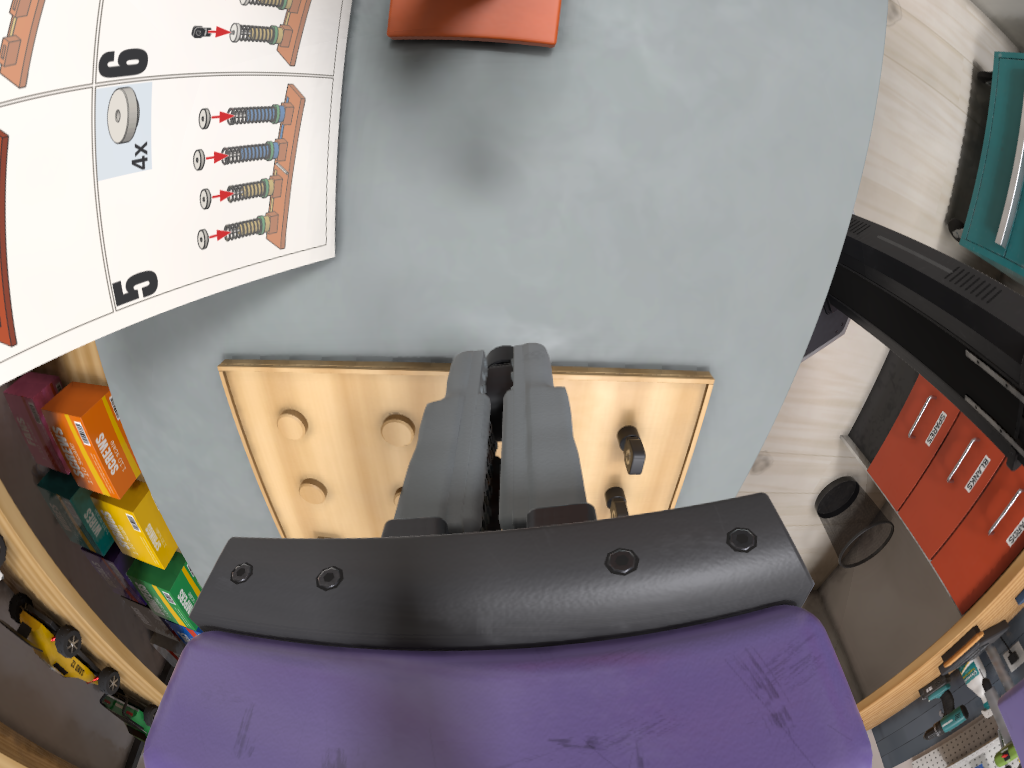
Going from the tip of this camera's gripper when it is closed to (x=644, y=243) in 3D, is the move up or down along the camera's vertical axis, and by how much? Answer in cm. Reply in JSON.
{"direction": "up", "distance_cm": 8.5}

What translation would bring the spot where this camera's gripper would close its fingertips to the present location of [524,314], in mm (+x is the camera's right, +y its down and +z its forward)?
(10, -44, 132)

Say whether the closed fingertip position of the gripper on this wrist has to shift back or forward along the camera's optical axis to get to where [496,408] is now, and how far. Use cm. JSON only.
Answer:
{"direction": "back", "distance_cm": 2.0}

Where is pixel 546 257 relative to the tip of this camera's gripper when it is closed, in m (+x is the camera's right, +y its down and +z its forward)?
(0.023, -0.075, 0.112)

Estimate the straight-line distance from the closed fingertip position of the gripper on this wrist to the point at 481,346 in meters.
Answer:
0.147

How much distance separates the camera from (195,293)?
0.185 m

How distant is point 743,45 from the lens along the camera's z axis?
7.53 inches

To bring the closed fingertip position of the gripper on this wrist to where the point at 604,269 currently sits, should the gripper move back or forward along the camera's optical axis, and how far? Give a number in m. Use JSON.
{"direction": "forward", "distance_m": 0.115}

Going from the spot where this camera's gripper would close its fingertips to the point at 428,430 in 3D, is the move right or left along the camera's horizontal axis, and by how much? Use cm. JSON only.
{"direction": "left", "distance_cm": 1.8}

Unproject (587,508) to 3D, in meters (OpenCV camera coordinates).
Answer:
(0.013, 0.022, 0.079)

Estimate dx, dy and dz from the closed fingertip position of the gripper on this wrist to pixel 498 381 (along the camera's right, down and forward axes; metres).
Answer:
(-0.002, -0.001, -0.017)

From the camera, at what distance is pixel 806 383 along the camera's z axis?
1.255m

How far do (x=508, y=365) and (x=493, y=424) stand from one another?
2.0 cm

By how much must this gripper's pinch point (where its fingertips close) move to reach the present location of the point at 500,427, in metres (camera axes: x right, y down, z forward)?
(-0.001, 0.013, -0.016)

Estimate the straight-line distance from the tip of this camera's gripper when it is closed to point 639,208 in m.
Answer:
0.160

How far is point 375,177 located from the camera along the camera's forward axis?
0.240 meters

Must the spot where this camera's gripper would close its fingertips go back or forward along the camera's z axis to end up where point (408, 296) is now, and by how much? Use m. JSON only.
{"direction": "forward", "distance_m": 0.126}

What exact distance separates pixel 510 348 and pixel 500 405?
33 mm

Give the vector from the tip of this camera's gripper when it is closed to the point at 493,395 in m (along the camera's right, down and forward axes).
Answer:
(-0.003, 0.003, -0.020)
